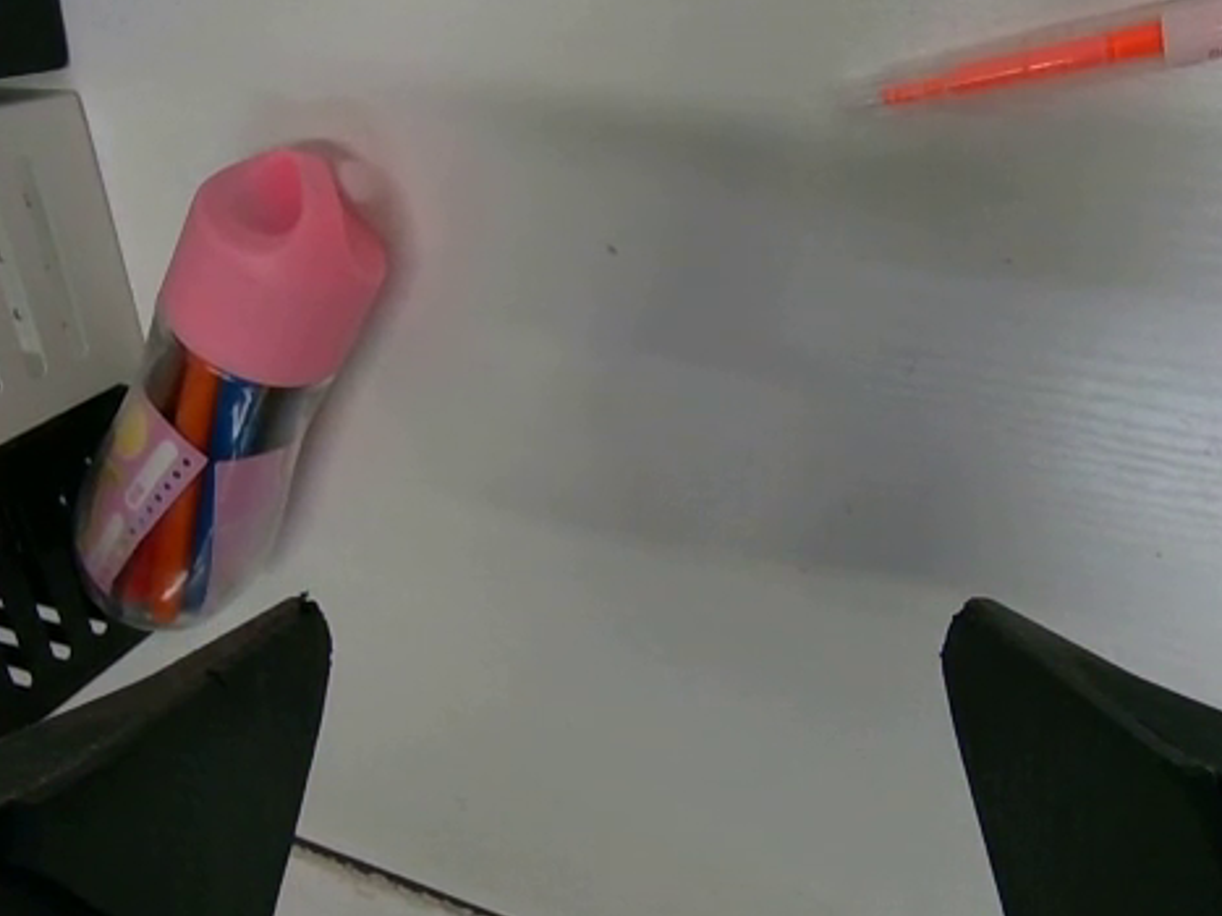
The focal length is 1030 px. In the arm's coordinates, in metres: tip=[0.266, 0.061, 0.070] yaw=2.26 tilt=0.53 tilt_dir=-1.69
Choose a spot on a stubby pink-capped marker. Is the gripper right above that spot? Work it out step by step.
Stubby pink-capped marker: pixel (231, 417)
Spot straight below the gripper: (789, 394)
Error right in the picture ≈ -0.118 m
Error up in the picture ≈ -0.008 m
Picture right, in the arm's axes = (cos(yaw), sin(yaw)) = (cos(2.26), sin(2.26)) = (-0.636, 0.772)
Picture up, in the arm's axes = (-sin(yaw), cos(yaw)) = (-0.772, -0.636)
Move = error right × picture right + error up × picture up = -0.118 × (-0.636, 0.772) + (-0.008) × (-0.772, -0.636) = (0.081, -0.086) m
Target = tip + move = (0.266, 0.061) + (0.081, -0.086) = (0.347, -0.025) m
Length of the move = √(0.081² + (-0.086)²) = 0.118 m
Lined up (within 0.02 m)? 0.118 ≥ 0.02, so no
